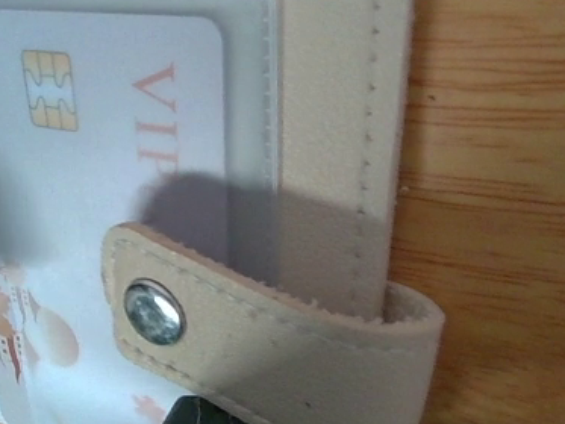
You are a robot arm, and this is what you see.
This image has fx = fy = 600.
How much distance separates the camera from pixel column 547, row 341 in cm?
7.2 cm.
Report the depth value at pixel column 97, row 312. Measure in cm.
9.3 cm.
Estimate depth: pixel column 433, row 230. Measure in cm.
7.4 cm.
Tell me how far it is between pixel column 129, row 286 and pixel column 547, row 341. Measure in cm.
5.1 cm.
What's the length of the vector from pixel column 533, row 274 to pixel column 433, row 230 in cm?
1.2 cm.
Give me the range from the camera to pixel column 129, row 286. Measure in cm.
7.7 cm.
Tell me how far into the scene pixel column 533, row 274 sits, measured from the camera. Measure in cm.
7.0 cm.
